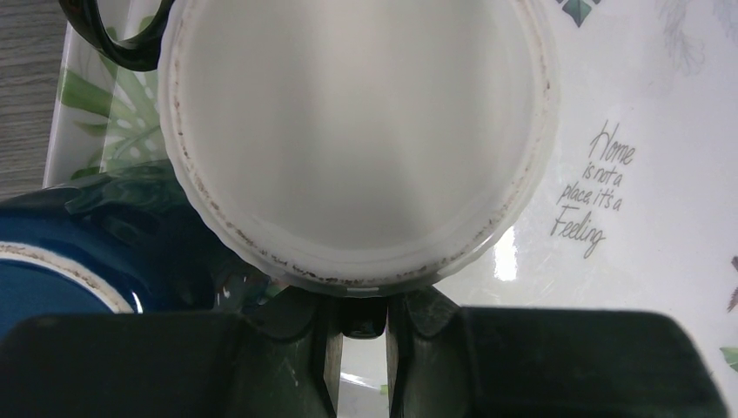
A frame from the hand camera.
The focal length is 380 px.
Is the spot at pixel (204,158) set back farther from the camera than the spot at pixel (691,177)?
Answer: nope
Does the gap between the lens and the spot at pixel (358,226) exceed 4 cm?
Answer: yep
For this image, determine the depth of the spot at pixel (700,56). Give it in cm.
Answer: 16.7
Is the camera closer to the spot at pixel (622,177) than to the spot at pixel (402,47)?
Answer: nope
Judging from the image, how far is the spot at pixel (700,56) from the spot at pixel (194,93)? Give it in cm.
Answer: 21.1
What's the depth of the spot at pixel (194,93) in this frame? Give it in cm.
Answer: 7.8
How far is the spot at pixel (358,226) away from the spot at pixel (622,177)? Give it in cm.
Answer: 16.0
